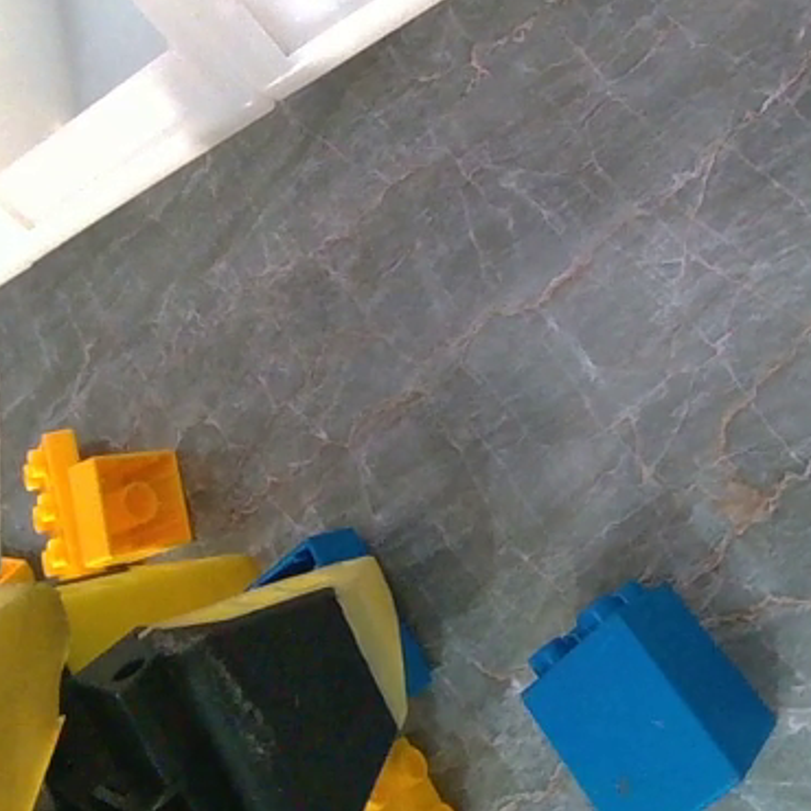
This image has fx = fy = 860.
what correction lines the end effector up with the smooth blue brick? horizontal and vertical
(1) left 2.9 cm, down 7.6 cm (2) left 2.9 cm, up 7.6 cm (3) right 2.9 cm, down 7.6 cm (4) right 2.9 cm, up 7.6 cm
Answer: 3
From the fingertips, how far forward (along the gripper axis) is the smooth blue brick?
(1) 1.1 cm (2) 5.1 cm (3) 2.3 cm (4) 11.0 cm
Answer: 2
